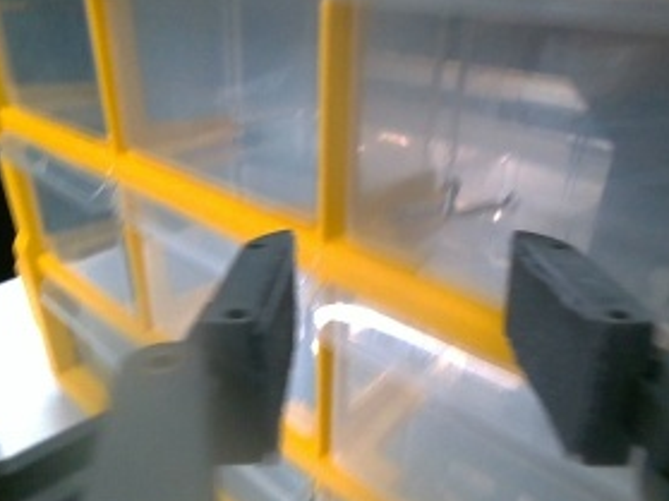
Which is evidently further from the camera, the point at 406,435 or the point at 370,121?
the point at 406,435

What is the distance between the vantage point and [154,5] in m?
0.188

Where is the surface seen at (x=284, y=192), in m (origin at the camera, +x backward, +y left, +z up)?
(-0.176, 0.017, 0.019)

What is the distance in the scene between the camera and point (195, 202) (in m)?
0.199

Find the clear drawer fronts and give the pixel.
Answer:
(595,154)

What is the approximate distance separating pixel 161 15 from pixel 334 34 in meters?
0.085

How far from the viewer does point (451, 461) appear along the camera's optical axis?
165mm

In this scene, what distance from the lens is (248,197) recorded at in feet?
0.619

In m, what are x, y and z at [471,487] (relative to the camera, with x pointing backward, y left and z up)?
(-0.163, -0.043, -0.075)

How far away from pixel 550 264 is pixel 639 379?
0.023m

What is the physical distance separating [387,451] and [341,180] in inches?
3.80

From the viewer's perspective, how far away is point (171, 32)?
0.187 m

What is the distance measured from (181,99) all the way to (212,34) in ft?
0.104

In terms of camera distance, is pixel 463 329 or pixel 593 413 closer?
pixel 593 413

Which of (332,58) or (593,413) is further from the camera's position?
(332,58)

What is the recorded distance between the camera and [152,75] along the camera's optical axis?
0.663ft

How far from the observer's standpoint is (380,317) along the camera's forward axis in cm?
16.1

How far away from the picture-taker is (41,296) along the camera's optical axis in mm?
347
